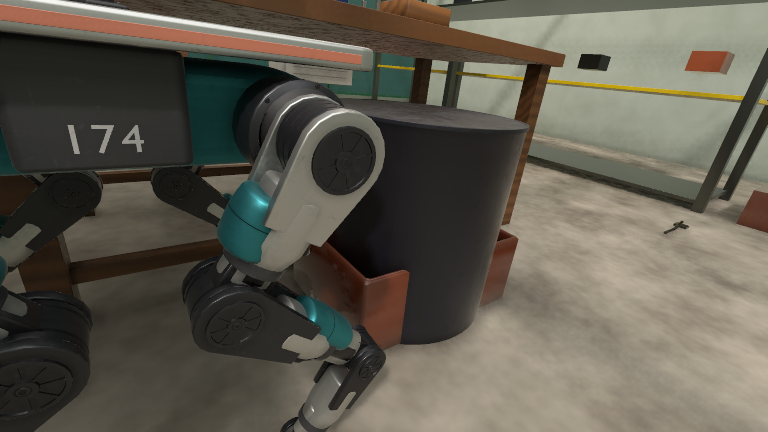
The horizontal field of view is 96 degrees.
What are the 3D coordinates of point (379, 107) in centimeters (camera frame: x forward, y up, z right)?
(88.7, 27.8, -1.2)

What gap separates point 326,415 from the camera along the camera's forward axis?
53.4 cm

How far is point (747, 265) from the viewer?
156.8 cm

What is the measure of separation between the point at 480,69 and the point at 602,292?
5.78m

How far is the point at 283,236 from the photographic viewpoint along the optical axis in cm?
32.7

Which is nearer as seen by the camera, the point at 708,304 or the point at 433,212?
the point at 433,212

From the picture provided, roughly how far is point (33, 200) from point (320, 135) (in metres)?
0.56

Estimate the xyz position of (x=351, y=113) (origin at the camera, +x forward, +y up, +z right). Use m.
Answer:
(0.309, 0.092, -0.029)

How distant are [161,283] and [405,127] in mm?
851

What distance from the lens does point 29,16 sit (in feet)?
0.80

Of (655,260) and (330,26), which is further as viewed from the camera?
(655,260)

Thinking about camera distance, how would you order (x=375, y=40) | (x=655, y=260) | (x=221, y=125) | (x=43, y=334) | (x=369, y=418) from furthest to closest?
(x=655, y=260) → (x=375, y=40) → (x=369, y=418) → (x=221, y=125) → (x=43, y=334)

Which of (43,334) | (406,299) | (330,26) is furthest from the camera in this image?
(330,26)

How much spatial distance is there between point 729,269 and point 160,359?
6.997ft

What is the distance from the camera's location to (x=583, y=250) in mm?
1532

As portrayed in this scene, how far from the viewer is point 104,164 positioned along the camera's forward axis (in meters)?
0.33

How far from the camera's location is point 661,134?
13.741ft

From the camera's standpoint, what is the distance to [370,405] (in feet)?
2.33

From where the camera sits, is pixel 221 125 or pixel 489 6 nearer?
pixel 221 125

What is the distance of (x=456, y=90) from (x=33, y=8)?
4.18m

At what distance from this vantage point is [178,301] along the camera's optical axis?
0.94 metres

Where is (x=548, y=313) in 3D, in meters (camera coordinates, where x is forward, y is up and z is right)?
(1.071, -0.301, 0.509)

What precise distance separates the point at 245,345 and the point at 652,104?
211.08 inches
